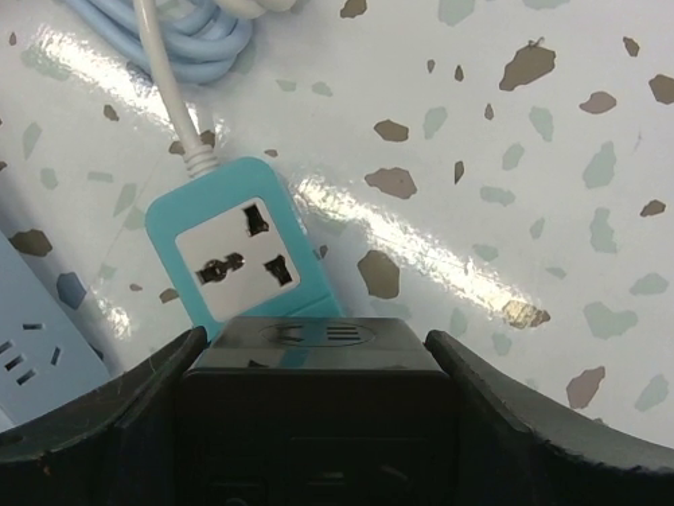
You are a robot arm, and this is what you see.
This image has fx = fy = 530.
estimated depth of pixel (x=607, y=62): 8.6 inches
farther from lens, pixel (x=558, y=450) or pixel (x=237, y=106): Pixel (x=237, y=106)
camera-to-pixel (x=110, y=215) distance: 8.6 inches
range to pixel (x=497, y=123): 8.6 inches
sensor-to-pixel (x=654, y=401) distance: 8.7 inches
point-to-point distance pixel (x=654, y=401)–pixel (x=497, y=123): 5.3 inches
